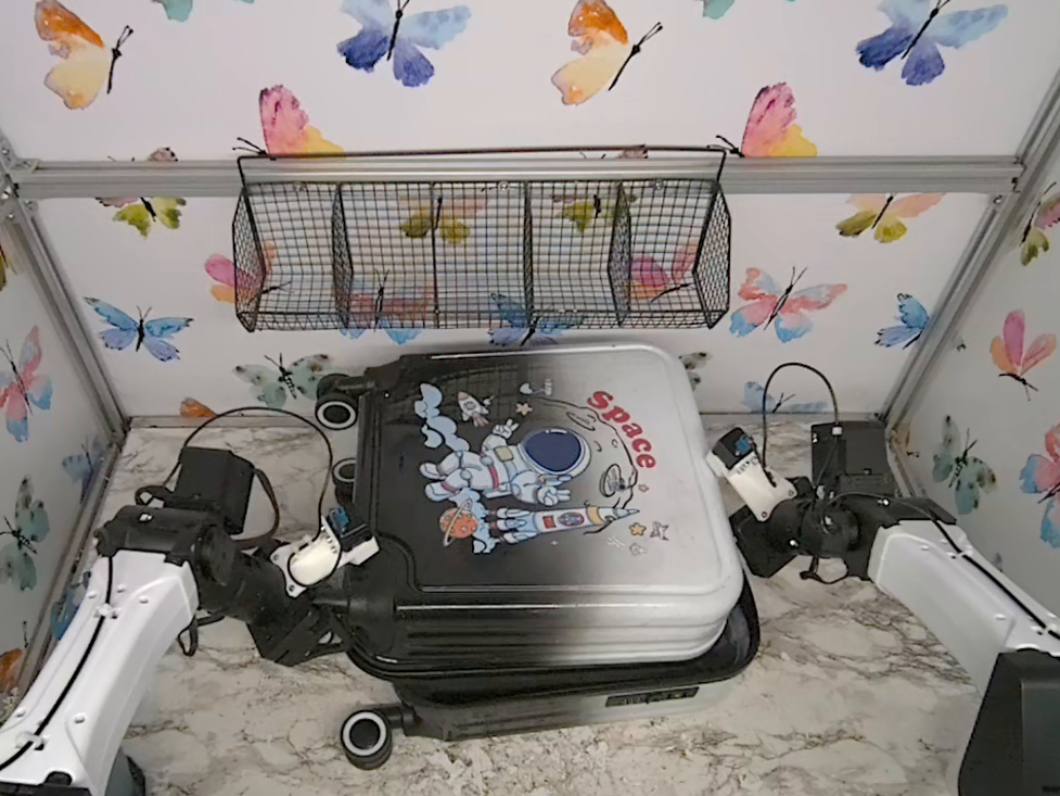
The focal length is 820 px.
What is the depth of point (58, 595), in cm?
108.9
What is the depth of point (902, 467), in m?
1.233
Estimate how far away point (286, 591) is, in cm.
72.3
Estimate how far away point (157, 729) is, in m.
0.927
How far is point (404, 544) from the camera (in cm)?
79.3
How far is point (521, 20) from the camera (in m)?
0.853
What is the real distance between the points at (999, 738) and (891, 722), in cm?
49.1
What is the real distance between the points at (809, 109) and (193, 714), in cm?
98.1
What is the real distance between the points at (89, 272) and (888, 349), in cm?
110.8
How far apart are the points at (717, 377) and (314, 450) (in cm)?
61.3
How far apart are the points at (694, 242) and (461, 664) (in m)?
0.581
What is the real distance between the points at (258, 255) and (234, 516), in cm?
45.9
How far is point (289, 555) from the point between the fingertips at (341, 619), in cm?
12.3
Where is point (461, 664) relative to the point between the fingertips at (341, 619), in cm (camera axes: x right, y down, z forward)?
12.1, 4.3, -0.7
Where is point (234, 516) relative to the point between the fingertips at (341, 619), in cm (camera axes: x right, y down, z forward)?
-6.9, -10.6, -13.4
